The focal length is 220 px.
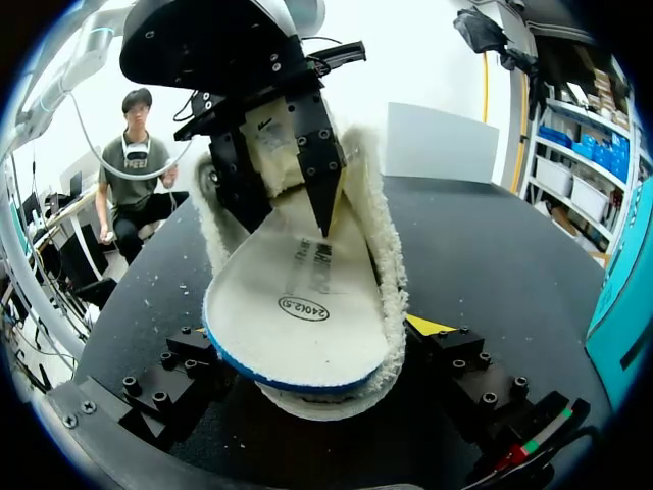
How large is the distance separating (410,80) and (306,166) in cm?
171.6

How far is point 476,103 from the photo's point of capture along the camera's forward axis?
103.0 cm

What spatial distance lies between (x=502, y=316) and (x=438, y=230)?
0.405 feet

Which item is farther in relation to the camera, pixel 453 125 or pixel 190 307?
pixel 453 125

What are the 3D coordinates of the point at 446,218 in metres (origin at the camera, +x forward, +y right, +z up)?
(0.237, 0.146, 0.029)

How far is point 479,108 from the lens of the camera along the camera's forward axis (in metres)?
1.041

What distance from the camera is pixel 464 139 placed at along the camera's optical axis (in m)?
0.338

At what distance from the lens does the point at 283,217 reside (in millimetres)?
124

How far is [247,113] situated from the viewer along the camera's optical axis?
0.365 feet

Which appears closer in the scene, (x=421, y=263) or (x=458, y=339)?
(x=458, y=339)

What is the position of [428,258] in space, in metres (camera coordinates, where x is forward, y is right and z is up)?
(0.174, 0.087, -0.014)

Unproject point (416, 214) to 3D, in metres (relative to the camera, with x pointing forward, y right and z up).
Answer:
(0.244, 0.107, 0.034)

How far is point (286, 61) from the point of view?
8.1 cm

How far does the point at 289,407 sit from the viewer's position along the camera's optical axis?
0.057 metres

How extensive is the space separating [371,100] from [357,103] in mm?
112

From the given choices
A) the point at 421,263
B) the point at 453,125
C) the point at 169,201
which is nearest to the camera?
the point at 421,263

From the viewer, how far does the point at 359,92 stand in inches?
49.24

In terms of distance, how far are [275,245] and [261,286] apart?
0.028 meters

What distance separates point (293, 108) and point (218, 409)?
160mm

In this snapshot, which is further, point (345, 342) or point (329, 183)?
point (329, 183)

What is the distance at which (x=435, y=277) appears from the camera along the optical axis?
6.04 inches

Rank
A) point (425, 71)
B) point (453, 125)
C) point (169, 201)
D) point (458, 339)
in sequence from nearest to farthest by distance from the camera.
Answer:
1. point (458, 339)
2. point (453, 125)
3. point (169, 201)
4. point (425, 71)
